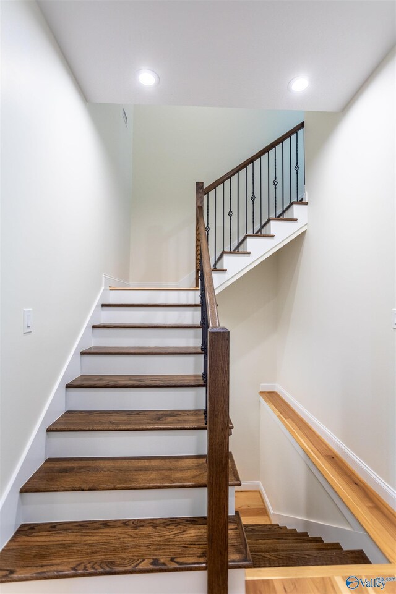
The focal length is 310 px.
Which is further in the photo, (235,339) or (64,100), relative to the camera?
(235,339)

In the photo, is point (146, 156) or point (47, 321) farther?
point (146, 156)

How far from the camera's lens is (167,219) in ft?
14.3

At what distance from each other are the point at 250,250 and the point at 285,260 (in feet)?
2.62

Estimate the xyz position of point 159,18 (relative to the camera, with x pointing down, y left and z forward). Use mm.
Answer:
(-1451, 202, 1604)

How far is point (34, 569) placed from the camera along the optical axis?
3.97ft

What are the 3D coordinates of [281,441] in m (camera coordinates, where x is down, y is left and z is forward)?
(1.43, -0.82, 3.03)

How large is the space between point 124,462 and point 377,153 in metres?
2.35

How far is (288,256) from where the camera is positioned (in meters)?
3.58

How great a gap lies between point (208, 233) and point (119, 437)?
2979mm

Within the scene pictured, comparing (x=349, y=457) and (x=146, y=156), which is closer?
(x=349, y=457)

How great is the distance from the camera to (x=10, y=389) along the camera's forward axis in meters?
1.37

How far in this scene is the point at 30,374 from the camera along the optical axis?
1545 mm

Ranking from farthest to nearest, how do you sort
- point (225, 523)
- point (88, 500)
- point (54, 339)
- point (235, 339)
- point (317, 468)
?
point (235, 339) > point (317, 468) > point (54, 339) > point (88, 500) > point (225, 523)

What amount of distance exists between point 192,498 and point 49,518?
0.69 metres

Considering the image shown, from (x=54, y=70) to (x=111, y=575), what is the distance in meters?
2.50

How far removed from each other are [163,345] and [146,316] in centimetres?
38

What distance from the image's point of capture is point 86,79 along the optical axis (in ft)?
6.74

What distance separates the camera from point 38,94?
1.56m

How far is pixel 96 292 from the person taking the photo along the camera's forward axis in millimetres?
2658

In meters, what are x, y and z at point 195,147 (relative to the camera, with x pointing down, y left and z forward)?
(-2.13, 0.04, 4.39)

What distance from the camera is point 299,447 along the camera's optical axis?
250 cm

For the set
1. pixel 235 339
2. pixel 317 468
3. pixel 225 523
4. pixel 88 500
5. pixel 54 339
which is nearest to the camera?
pixel 225 523
